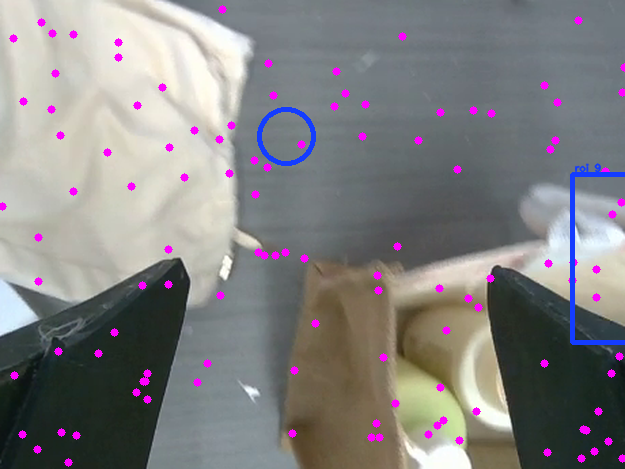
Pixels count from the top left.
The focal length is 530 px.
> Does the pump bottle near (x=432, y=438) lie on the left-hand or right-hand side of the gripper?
Right
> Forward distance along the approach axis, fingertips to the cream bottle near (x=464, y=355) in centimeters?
6.2 cm
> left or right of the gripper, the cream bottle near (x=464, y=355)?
Right
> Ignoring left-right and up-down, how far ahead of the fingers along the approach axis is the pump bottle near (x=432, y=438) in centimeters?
0.8 cm
